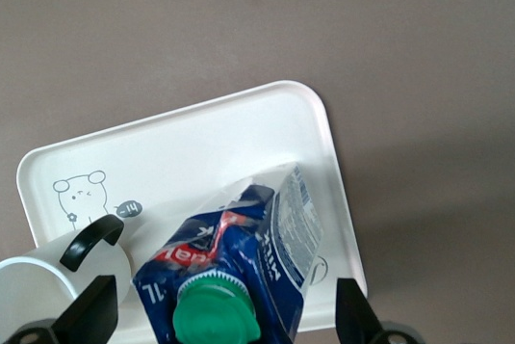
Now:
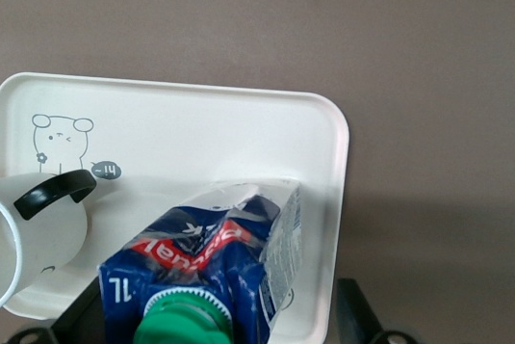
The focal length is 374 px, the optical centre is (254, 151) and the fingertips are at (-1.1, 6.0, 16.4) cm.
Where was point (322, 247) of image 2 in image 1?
[337, 212]
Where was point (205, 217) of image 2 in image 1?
[214, 218]
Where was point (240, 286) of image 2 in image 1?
[242, 258]
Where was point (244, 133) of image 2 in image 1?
[234, 136]
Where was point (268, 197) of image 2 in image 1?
[260, 183]
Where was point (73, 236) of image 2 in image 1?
[120, 275]
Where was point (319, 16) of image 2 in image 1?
[262, 12]
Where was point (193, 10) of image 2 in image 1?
[154, 45]
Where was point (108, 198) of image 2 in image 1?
[138, 233]
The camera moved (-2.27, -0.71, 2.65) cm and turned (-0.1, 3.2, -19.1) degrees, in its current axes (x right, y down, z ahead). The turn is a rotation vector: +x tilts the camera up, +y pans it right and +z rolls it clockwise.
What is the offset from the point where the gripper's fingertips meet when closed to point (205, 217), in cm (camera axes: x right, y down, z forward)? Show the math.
Match in image 1: (214, 218)
Lens distortion: small
Without the rotation = (214, 218) rotated by (0.1, -3.2, 19.1) degrees = (173, 198)
Disparity in x = 173 - 205 = -32 px
Pixels from centre = 173 - 254 = -81 px
Depth = (focal length * move right - pixels from centre * move ahead) / disparity = (374 * (-2.27) - (-81) * 2.65) / (-32) = (-848.98 - (-214.65)) / (-32) = -634.33 / (-32) = 19.8 cm
Right of the camera = (x - centre x) * depth / focal length = (205 - 254) * 19.8 / 374 = -2.6 cm
Down from the camera = (y - centre y) * depth / focal length = (217 - 151) * 19.8 / 374 = 3.5 cm
From the fingertips = (right, down, depth) - fingertips = (-2.6, 3.5, 19.8) - (-1.1, 6.0, 16.4) = (-1.5, -2.5, 3.4) cm
Between the fingers? no
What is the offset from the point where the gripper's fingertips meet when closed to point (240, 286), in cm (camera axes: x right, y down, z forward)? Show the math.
Match in image 1: (242, 258)
Lens distortion: small
Without the rotation = (242, 258) rotated by (0.1, -3.2, 19.1) degrees = (187, 245)
Disparity in x = 187 - 240 = -53 px
Pixels from centre = 187 - 254 = -67 px
Depth = (focal length * move right - pixels from centre * move ahead) / disparity = (374 * (-2.27) - (-67) * 2.65) / (-53) = (-848.98 - (-177.55)) / (-53) = -671.43 / (-53) = 12.7 cm
Right of the camera = (x - centre x) * depth / focal length = (240 - 254) * 12.7 / 374 = -0.5 cm
Down from the camera = (y - centre y) * depth / focal length = (286 - 151) * 12.7 / 374 = 4.6 cm
From the fingertips = (right, down, depth) - fingertips = (-0.5, 4.6, 12.7) - (-1.1, 6.0, 16.4) = (0.6, -1.4, -3.7) cm
Between the fingers? no
